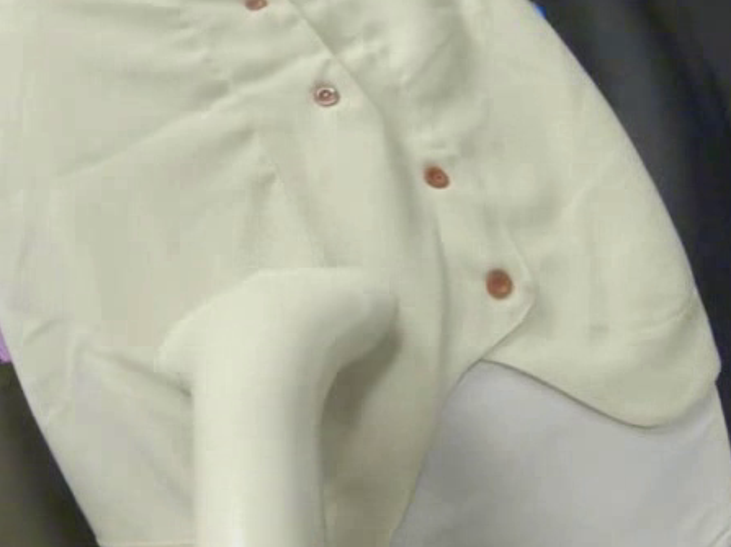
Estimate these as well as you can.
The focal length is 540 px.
Given the spot at (x=64, y=384) and the spot at (x=604, y=232), return the one closer to the camera.
The spot at (x=64, y=384).

Check: the spot at (x=599, y=152) nearer than 10 cm to camera? True or false?
False.

I'd like to know the distance between the spot at (x=64, y=384) and the spot at (x=311, y=100). Use cm.
22.7 cm.

Let me know the depth of the spot at (x=432, y=477). Use cm.
26.8 cm.

Where along the depth axis is the spot at (x=17, y=276), counting from the camera? Use cm.
25.1 cm.

From this vantage point, how far off is the spot at (x=311, y=100)? Use cm.
29.8 cm.

From where this photo was taken, how far away is the spot at (x=133, y=154)? Use cm.
27.2 cm.

How far apart, point to point, are the spot at (x=604, y=232) and the spot at (x=17, y=276)? Use cm.
33.9 cm.

